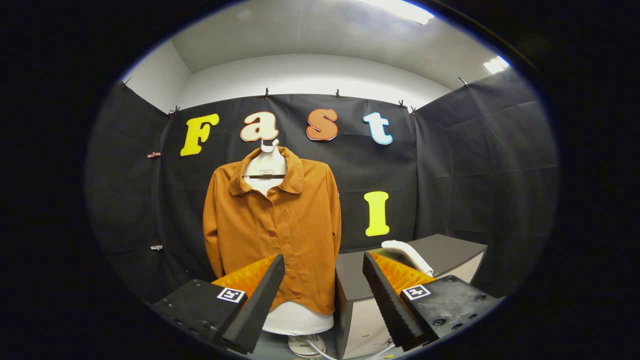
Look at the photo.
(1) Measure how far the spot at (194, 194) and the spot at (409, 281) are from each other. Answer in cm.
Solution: Approximately 110.4 centimeters.
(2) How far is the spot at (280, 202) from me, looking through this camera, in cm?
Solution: Approximately 46.7 centimeters.
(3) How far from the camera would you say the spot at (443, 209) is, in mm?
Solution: Approximately 870 millimeters.
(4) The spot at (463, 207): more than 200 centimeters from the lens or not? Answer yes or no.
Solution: No.
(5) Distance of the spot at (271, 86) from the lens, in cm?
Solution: Approximately 98.1 centimeters.
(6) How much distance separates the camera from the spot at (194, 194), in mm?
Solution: Approximately 776 millimeters.
